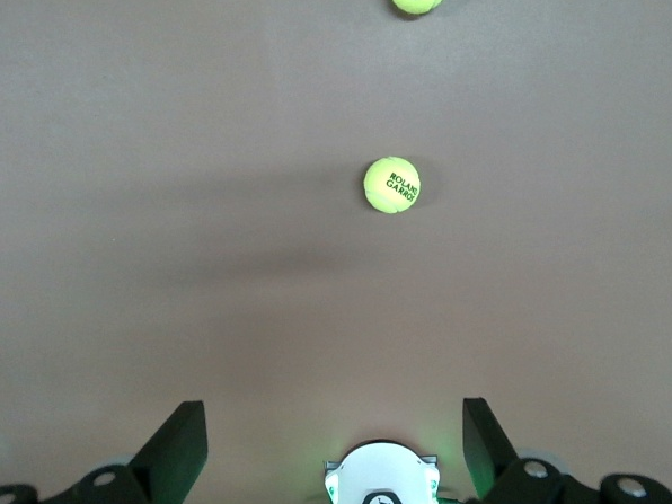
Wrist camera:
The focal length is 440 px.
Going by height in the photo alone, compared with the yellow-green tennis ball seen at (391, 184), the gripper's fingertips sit lower.
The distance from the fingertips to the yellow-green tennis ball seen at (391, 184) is 378 mm.
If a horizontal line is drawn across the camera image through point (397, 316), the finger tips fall below it.
